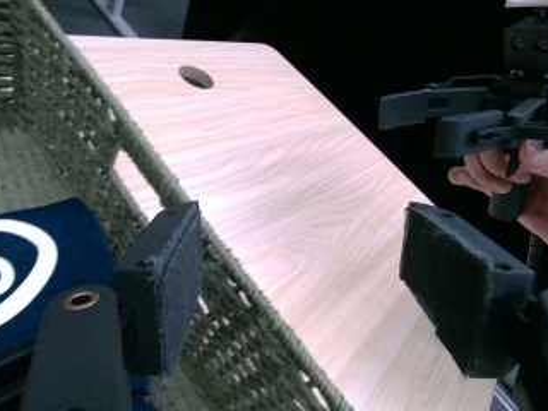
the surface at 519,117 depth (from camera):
21.3 centimeters
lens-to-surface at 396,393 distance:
33.1 centimeters
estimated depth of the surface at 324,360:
31.6 centimeters
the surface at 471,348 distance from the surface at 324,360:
26.1 centimeters
